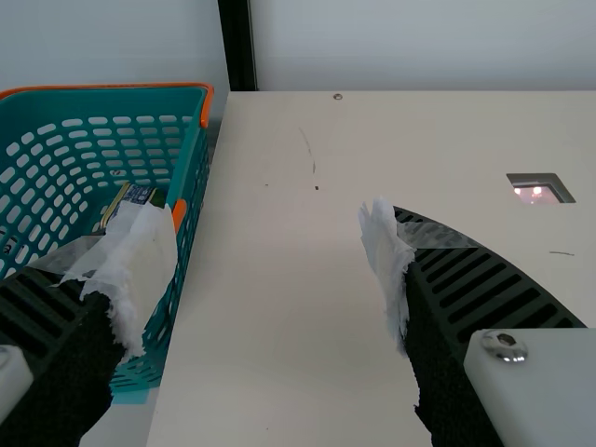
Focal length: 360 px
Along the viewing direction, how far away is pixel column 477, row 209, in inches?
15.9 in.

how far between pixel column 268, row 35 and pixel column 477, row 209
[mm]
398 mm.

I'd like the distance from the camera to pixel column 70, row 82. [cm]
60.7 cm.

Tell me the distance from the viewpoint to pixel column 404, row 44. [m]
0.573 m.

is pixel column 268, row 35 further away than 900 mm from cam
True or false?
False.

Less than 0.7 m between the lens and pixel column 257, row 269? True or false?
True.

